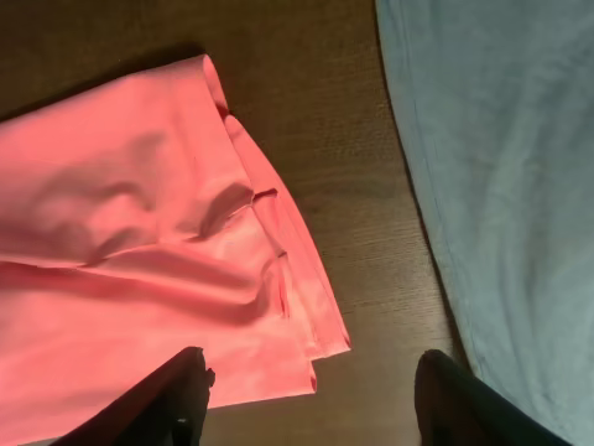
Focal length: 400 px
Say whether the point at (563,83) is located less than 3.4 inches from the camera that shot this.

no

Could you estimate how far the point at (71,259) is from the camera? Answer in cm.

Somewhere near 26 centimeters.

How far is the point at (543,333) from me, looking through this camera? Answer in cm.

Roughly 25 centimeters from the viewpoint.

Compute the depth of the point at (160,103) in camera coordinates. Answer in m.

0.22 meters.

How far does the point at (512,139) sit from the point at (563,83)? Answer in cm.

About 4 centimeters.

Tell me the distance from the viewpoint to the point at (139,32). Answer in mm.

213 millimeters or so.

